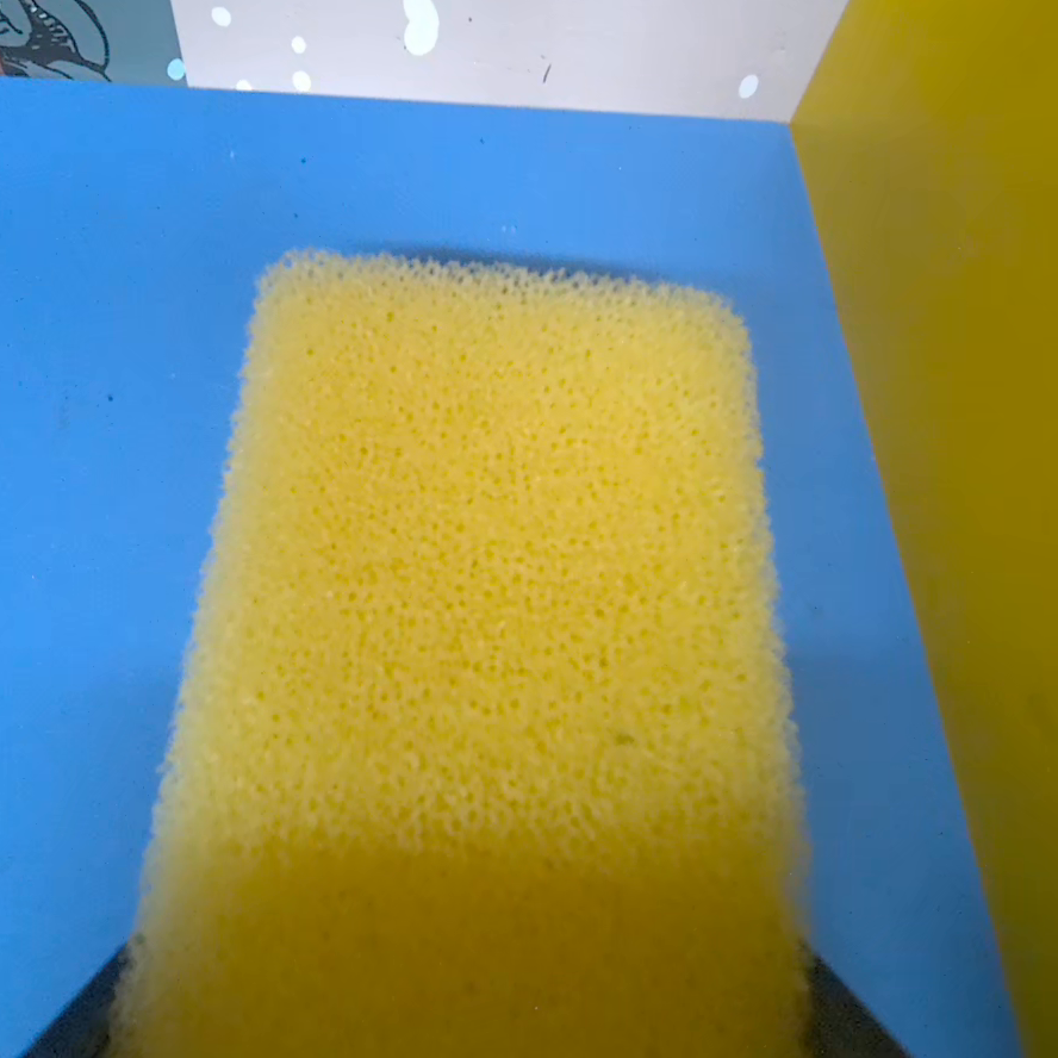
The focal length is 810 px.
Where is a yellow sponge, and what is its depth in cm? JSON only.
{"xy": [459, 1018], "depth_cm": 7.9}
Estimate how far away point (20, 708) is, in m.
0.11
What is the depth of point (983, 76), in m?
0.12
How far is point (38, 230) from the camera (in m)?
0.15
